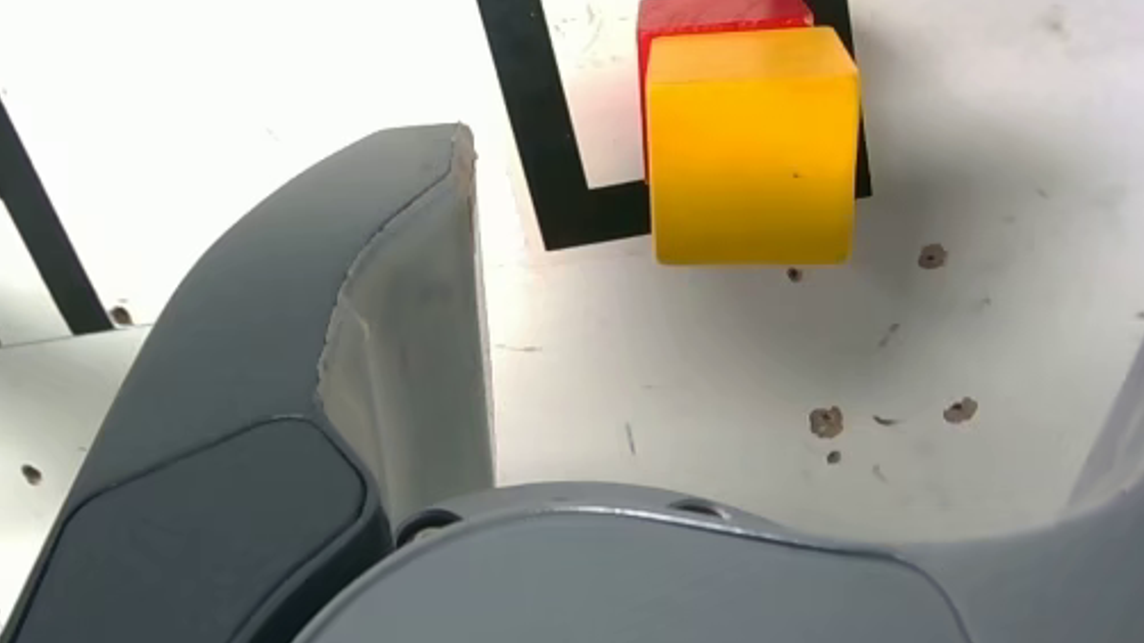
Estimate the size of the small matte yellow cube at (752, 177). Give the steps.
Real size ≈ 5.0 cm
Opposite edges: (752, 33), (752, 263)
Apparent size = 263 - 33 = 230 px
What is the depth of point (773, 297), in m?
0.27
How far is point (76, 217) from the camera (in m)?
0.32
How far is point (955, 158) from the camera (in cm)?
24.5
